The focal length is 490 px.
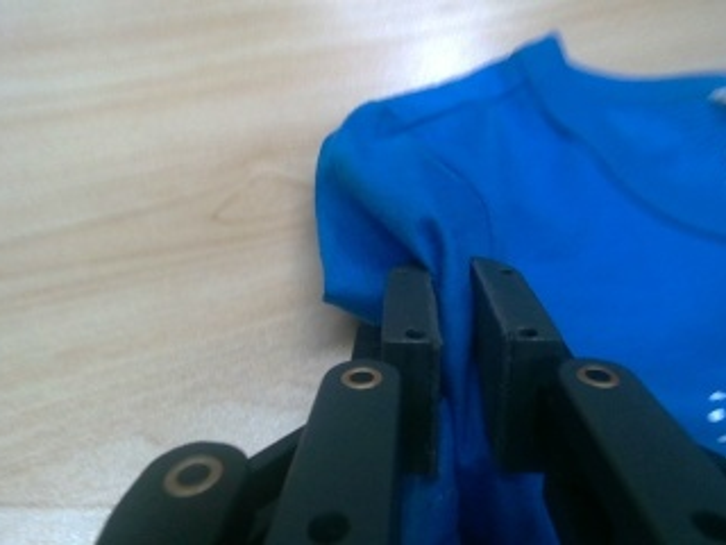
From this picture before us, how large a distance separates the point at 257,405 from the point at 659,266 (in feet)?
0.338

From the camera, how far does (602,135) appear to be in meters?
0.155

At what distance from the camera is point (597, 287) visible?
11.3cm

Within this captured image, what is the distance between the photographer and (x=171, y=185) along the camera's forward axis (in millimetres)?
135

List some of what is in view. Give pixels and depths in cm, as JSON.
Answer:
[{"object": "shirt", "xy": [652, 205], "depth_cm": 13.6}]

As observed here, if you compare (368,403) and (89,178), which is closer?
(368,403)

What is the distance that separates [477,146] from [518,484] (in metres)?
0.097

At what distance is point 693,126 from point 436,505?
6.21 inches

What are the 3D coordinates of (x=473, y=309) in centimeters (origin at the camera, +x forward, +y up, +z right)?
(9.6, -0.7, 2.2)

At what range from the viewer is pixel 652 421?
2.32 inches

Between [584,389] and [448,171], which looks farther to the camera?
[448,171]

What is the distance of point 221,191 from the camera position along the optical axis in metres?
0.135

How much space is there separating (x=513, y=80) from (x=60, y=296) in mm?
149

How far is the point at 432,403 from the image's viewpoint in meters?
0.076

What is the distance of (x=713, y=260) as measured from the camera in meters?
0.123

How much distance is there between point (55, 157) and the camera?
0.451 ft

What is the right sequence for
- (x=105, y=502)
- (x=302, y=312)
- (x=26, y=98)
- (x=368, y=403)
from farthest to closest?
(x=26, y=98) → (x=302, y=312) → (x=105, y=502) → (x=368, y=403)

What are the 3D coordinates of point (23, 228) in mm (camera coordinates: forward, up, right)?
(126, 11, -83)
